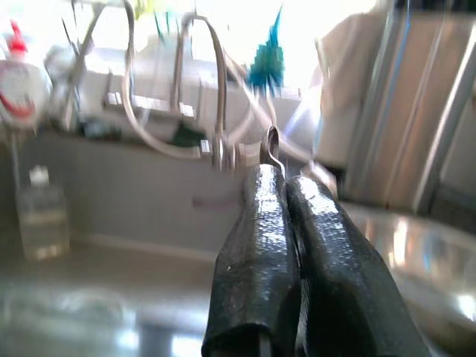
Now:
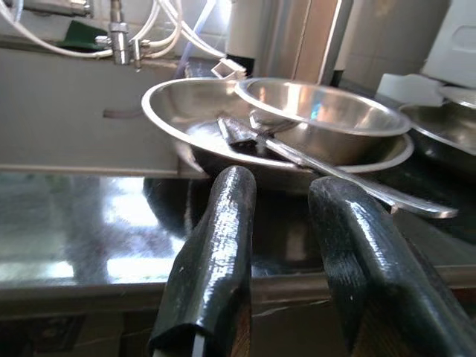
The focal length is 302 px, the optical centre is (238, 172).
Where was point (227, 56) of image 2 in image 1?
[315, 159]
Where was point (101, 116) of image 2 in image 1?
[192, 206]
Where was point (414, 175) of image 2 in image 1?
out of view
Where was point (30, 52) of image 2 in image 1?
[144, 151]
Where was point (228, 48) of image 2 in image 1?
[317, 153]
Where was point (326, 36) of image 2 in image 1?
[426, 152]
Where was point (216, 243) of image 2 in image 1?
moved
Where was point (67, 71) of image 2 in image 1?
[170, 166]
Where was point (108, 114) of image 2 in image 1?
[197, 203]
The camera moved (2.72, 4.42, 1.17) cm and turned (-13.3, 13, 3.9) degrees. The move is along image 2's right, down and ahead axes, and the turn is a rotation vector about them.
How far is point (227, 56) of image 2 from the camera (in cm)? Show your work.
Match in image 1: (315, 159)
Lens distortion: small
Without the rotation = (315, 159) rotated by (13.3, -13, -3.9) degrees = (243, 85)
Parallax in y = 85 - 56 = 29 px
Pixels from centre = 85 - 172 = -87 px
Depth = (focal length * move down - pixels from centre * move ahead) / parallax = (302 * 4.42 - (-87) * 1.17) / 29 = (1334.84 - (-101.79)) / 29 = 1436.63 / 29 = 49.5 cm
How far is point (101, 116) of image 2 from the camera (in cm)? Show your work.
Match in image 1: (192, 206)
Lens distortion: small
Without the rotation = (192, 206) rotated by (13.3, -13, -3.9) degrees = (118, 141)
Parallax in y = 141 - 116 = 25 px
Pixels from centre = 141 - 172 = -31 px
Depth = (focal length * move down - pixels from centre * move ahead) / parallax = (302 * 4.42 - (-31) * 1.17) / 25 = (1334.84 - (-36.27)) / 25 = 1371.11 / 25 = 54.8 cm
